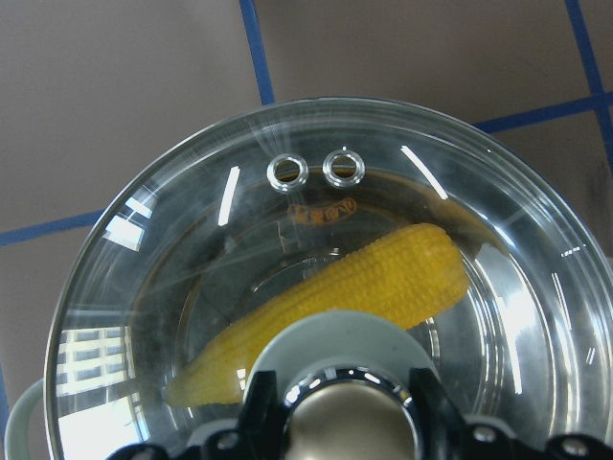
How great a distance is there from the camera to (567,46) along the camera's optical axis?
32.7 centimetres

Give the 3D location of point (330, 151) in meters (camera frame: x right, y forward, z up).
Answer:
(0.009, 0.214, 0.036)

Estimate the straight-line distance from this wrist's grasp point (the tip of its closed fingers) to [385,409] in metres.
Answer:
0.035

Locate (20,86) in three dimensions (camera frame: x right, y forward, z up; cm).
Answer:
(-22.5, 33.8, 10.8)

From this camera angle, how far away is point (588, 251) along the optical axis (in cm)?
18.7

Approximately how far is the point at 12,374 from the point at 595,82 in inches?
18.94

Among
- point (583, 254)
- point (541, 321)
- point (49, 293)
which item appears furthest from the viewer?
point (49, 293)

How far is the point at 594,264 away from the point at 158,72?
12.17 inches

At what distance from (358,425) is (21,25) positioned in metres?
0.386

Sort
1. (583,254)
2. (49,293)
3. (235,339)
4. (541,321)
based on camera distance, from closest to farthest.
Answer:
1. (583,254)
2. (541,321)
3. (235,339)
4. (49,293)

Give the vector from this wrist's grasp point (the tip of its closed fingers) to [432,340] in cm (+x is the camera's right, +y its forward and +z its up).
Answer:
(6.0, 10.1, -0.7)

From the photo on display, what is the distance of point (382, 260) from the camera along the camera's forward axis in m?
0.233

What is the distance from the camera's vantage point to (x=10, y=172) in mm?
335

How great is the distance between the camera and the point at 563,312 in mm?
202

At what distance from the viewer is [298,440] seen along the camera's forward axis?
126mm

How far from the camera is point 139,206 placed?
0.195 metres

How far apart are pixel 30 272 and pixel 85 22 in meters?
0.196

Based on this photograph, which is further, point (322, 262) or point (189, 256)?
point (322, 262)

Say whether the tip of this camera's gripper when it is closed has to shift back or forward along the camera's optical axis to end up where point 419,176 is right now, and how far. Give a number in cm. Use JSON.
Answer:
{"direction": "forward", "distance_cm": 5.5}

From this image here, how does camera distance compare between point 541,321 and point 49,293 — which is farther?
point 49,293

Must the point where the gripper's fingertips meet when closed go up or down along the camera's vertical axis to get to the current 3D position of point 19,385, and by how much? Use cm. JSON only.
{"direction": "down", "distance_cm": 5.7}

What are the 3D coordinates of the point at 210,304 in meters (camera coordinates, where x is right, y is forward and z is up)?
(-0.058, 0.253, -0.044)

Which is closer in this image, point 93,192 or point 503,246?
point 503,246

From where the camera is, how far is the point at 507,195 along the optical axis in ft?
0.648

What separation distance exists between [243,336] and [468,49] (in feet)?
0.860

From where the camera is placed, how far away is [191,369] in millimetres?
238

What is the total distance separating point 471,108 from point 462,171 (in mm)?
147
